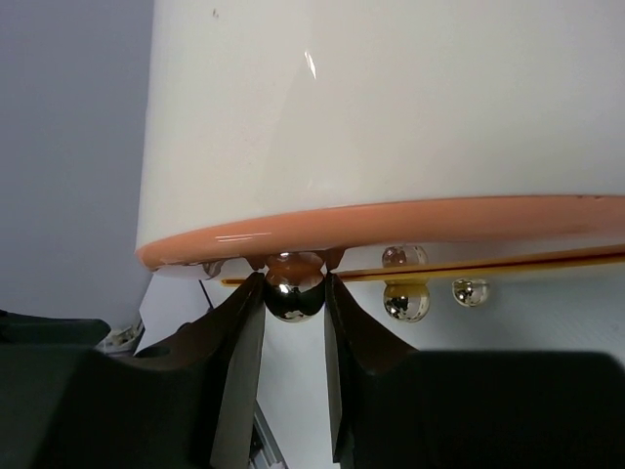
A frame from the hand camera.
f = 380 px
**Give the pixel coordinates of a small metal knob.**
x=295, y=278

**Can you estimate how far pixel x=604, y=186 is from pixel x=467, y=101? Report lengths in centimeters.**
3.0 centimetres

